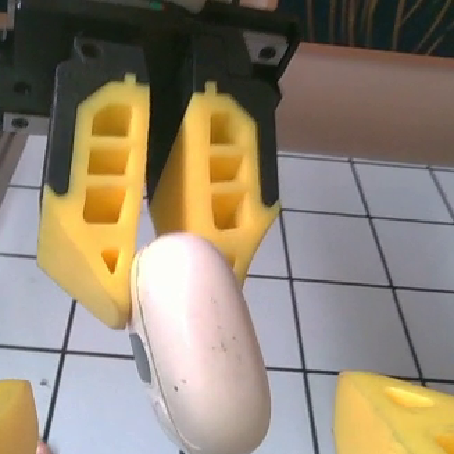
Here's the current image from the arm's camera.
Input: How far must the jaws travel forward to reach the level of the case located at column 199, row 343? Use inches.
Output: 0.7
